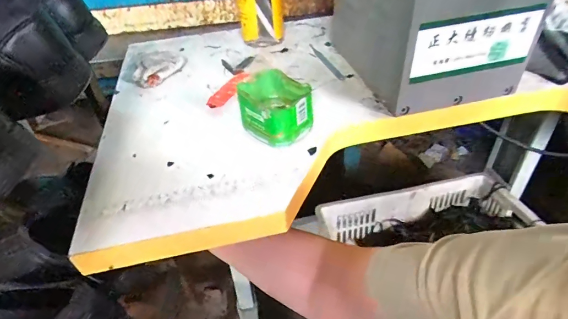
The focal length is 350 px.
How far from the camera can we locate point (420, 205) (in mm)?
1019

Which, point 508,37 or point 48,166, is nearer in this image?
point 508,37

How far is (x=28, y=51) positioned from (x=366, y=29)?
50.8cm

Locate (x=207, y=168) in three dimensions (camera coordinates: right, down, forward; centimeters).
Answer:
(-9.5, 1.1, 43.6)

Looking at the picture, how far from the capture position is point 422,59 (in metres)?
0.435

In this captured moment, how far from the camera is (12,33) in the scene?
312 mm

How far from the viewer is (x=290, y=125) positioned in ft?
1.403

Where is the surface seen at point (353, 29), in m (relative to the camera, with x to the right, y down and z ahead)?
(0.129, -0.239, 0.652)

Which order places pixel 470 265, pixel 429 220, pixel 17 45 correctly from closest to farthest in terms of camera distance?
pixel 470 265 → pixel 17 45 → pixel 429 220

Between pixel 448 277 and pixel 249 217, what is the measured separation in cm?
19.8

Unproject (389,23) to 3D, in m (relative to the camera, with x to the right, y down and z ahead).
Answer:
(0.174, -0.223, 0.580)

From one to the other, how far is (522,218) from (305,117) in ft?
2.680

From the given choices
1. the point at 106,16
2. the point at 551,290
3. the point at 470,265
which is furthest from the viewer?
the point at 106,16

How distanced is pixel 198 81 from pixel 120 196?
27.2cm

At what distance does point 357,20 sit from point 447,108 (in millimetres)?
232

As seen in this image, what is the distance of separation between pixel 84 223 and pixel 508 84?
577mm

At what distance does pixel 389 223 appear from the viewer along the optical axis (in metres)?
1.036

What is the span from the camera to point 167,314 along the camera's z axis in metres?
0.979

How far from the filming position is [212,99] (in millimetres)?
536

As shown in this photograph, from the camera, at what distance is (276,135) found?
432 mm

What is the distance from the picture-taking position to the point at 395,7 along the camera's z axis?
0.525 meters

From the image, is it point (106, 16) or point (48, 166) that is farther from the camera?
point (106, 16)

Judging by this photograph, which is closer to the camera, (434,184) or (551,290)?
(551,290)
